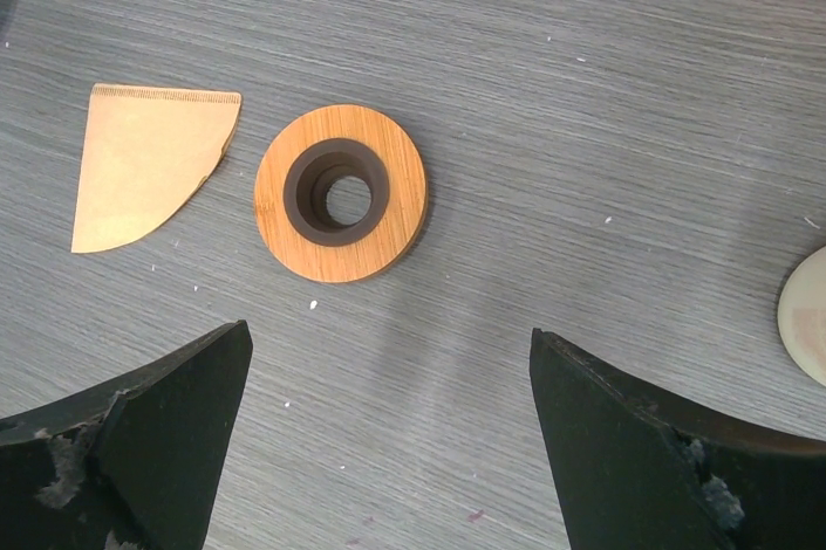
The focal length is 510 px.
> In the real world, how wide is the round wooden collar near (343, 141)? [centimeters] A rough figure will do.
~10 centimeters
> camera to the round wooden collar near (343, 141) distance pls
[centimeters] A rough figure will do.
~28 centimeters
